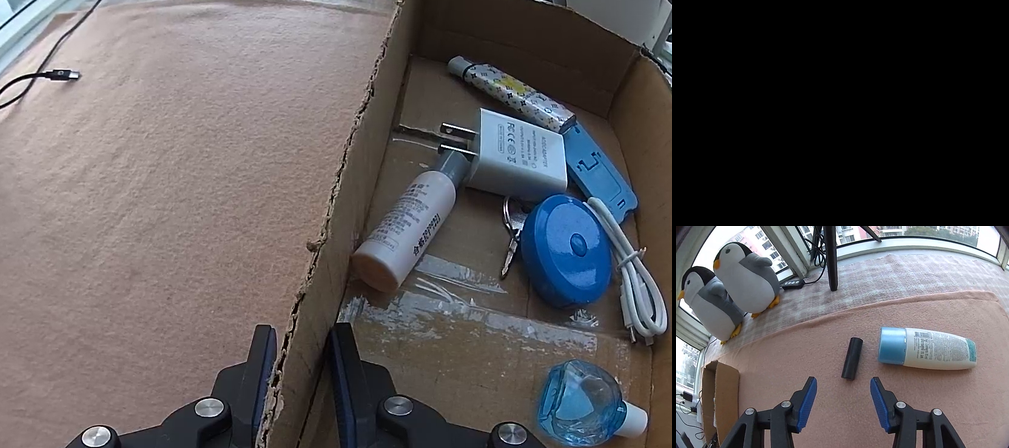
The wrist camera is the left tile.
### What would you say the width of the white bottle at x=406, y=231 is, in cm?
2.0 centimetres

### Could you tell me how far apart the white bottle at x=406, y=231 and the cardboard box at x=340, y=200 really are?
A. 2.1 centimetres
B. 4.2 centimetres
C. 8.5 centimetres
B

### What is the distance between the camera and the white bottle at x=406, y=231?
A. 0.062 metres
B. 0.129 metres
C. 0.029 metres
B

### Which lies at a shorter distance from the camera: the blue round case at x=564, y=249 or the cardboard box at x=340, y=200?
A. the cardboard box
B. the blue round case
A

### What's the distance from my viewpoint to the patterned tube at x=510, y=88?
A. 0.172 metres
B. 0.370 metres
A

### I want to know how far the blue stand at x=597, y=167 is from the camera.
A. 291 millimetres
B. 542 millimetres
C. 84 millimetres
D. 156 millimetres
D

